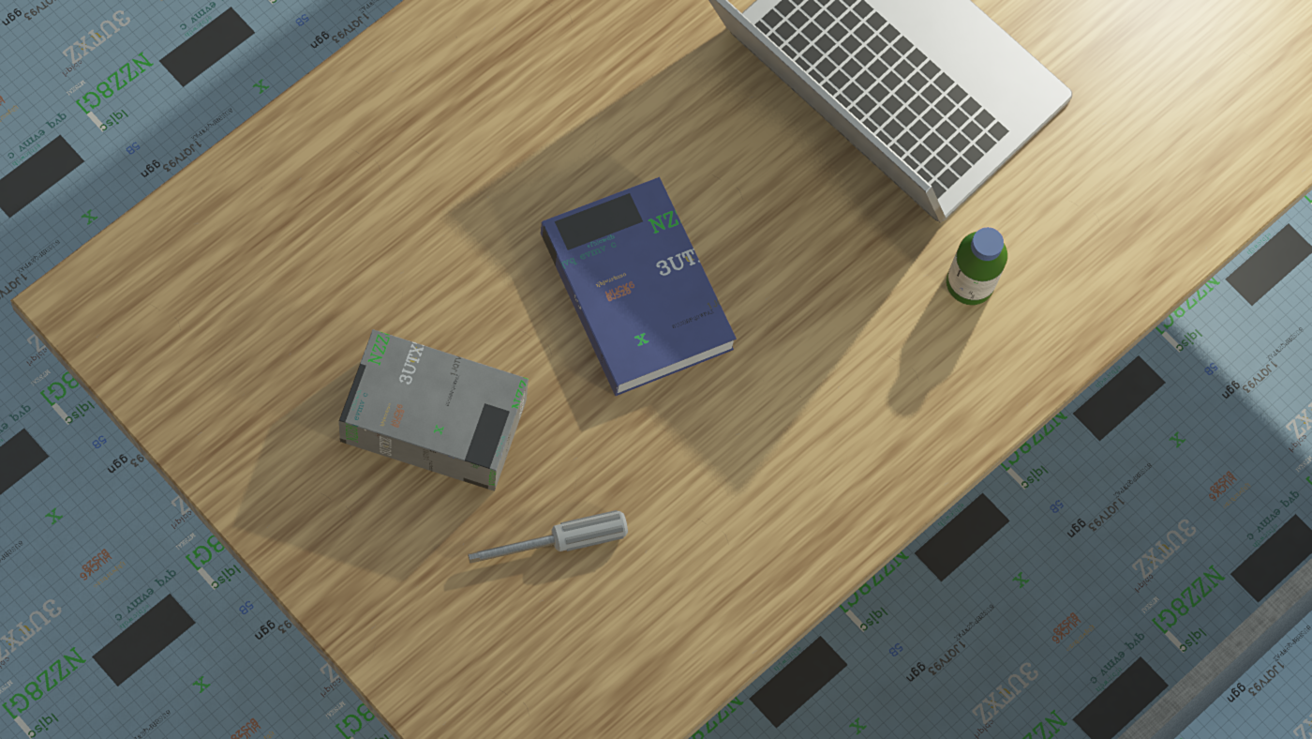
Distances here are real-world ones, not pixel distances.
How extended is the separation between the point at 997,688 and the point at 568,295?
32.97 inches

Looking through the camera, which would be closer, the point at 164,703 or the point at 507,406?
the point at 507,406

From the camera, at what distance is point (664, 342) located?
3115mm

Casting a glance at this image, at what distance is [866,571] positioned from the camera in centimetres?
308.0

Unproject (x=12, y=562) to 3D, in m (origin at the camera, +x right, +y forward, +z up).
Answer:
(-0.737, 3.649, -0.221)

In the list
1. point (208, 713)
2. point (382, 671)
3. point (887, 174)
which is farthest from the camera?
point (208, 713)

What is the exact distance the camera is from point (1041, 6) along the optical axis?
3.308m

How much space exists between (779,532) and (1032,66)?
56.9 cm

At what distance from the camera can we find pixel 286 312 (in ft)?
10.268

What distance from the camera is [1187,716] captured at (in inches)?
130.30

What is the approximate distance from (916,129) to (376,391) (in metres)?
0.624

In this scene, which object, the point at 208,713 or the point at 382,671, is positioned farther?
the point at 208,713

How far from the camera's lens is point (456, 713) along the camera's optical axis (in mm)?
3003

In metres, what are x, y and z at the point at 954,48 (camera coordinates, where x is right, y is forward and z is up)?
(0.306, 3.270, 0.329)

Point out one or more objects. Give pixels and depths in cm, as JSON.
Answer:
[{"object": "book", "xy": [637, 286], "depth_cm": 313.3}, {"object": "laptop", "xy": [908, 84], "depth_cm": 325.2}]

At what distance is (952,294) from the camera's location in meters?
3.184

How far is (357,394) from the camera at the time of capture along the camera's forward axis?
303.9cm

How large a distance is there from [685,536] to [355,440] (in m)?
0.331
